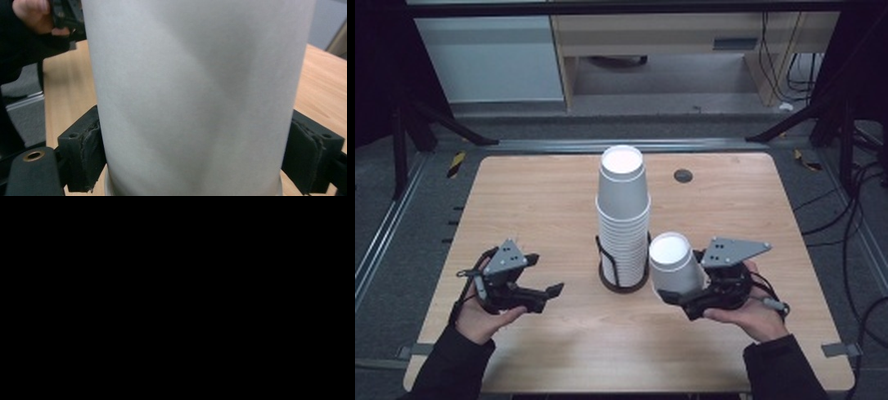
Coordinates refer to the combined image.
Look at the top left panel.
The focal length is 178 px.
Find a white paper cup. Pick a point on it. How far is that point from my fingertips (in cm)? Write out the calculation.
Where the fingertips would meet: pixel (187, 111), depth ≈ 11.2 cm
White paper cup: pixel (197, 93), depth ≈ 4.5 cm
Ahead = object depth - fingertip depth = 4.5 - 11.2 = -6.7 cm
Right of the fingertips ≈ -0.3 cm
Down from the fingertips ≈ -0.9 cm
Distance = √(ahead² + right² + down²) = √((-6.7)² + (-0.3)² + (-0.9)²) = 6.8 cm
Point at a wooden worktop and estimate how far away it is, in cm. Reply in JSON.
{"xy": [319, 85], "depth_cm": 33.2}
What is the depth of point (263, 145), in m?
0.055
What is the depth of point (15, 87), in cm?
127.3
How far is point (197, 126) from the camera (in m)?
0.049
